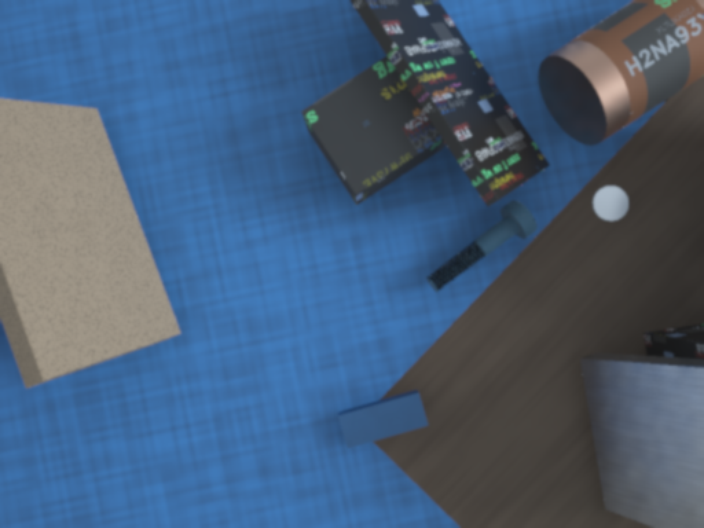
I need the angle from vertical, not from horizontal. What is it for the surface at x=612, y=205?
90 deg.
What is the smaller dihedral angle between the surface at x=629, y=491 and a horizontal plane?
64 deg.
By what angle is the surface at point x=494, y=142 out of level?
44 deg.
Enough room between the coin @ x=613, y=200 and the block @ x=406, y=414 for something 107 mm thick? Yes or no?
Yes.
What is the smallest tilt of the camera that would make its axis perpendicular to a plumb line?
88 deg.
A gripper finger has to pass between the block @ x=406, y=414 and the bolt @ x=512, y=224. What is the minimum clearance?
60 mm.
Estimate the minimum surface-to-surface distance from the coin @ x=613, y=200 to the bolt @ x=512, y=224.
41 mm.
